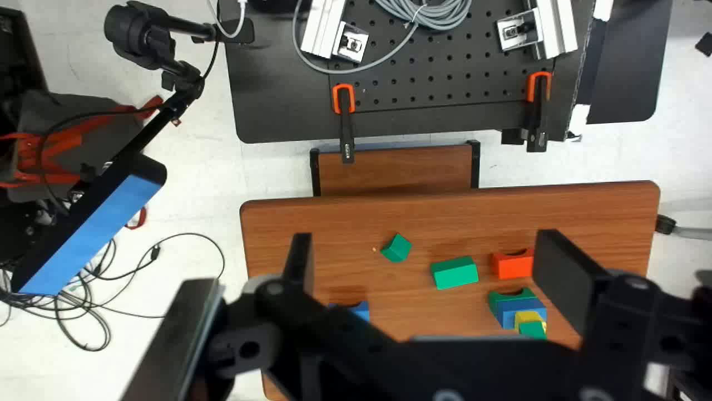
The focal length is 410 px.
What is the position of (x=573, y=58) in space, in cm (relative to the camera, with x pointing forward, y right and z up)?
(52.9, 28.1, 18.5)

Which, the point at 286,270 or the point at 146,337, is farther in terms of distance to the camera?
the point at 146,337

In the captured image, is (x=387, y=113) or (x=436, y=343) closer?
(x=436, y=343)

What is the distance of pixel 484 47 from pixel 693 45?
1126 mm

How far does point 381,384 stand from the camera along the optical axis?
7.3 centimetres

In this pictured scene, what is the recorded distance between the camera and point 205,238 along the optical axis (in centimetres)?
148.7

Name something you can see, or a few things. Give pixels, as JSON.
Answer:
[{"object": "blue arch block", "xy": [360, 309]}]

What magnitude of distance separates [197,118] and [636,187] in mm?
1240

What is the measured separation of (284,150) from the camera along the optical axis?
1.391 metres

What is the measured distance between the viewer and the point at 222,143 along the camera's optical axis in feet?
4.545

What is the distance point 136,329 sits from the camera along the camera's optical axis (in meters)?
1.590

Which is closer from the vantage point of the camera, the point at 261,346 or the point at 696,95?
the point at 261,346

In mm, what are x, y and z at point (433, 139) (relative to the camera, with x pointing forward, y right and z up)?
(1335, 253, 202)

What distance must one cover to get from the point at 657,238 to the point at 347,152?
1.403m

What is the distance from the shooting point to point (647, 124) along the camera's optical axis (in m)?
1.301

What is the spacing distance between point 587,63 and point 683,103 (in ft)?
3.481

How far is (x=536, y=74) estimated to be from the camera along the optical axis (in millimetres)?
550

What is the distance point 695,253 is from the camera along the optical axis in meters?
1.471
